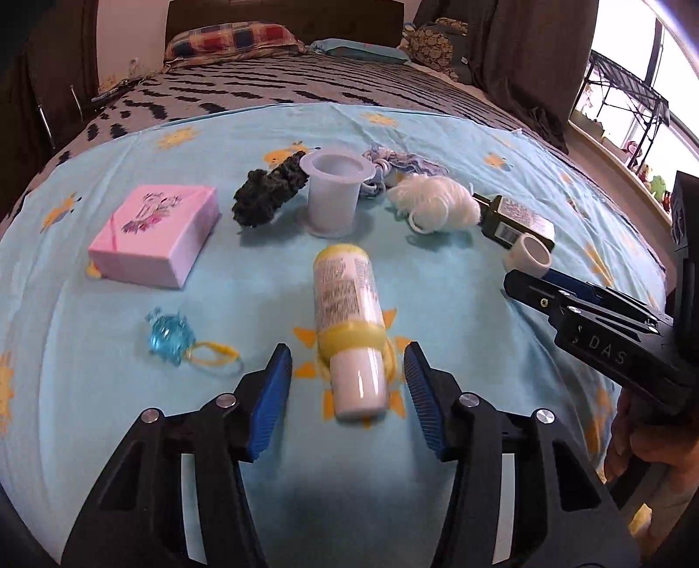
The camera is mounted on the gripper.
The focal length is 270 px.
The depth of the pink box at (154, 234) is 124 millimetres.
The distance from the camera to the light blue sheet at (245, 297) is 138 millimetres.
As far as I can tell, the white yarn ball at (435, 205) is 160 millimetres from the camera.
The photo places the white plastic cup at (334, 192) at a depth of 157 millimetres.
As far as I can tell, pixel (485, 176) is 270 millimetres from the camera.
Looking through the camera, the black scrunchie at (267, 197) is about 144 millimetres away.
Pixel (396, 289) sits 155 millimetres from the camera.
